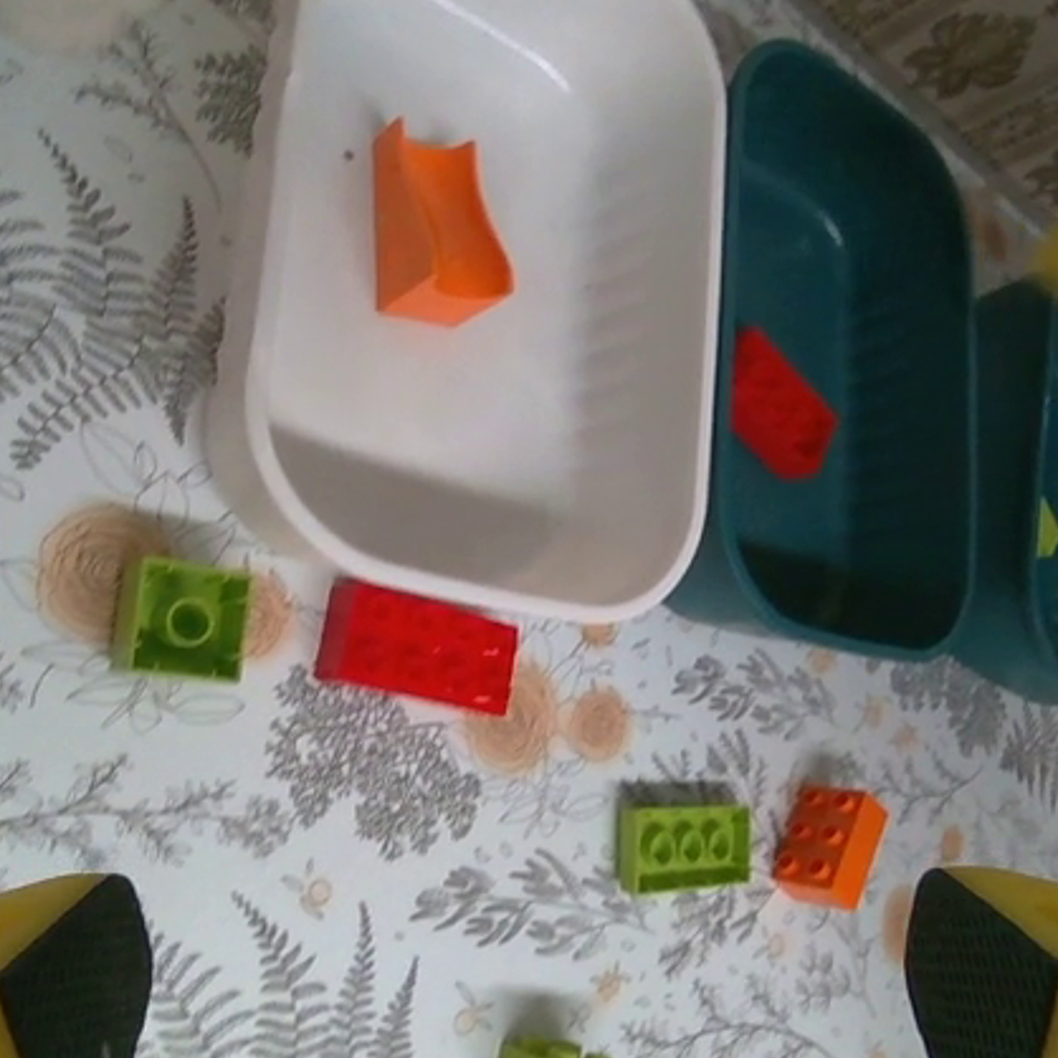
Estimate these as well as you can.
**Question:** If things can only be pushed rightward in the camera's view, which of the orange sloped plastic brick at <439, 251> or the green stud brick at <180, 616> should be pushed to widen the gap between them?
**Answer:** the orange sloped plastic brick

**Question:** If I stand where the camera is, which way do I move my hand to go from the orange sloped plastic brick at <439, 251> to the green stud brick at <180, 616>, right or left?
**Answer:** left

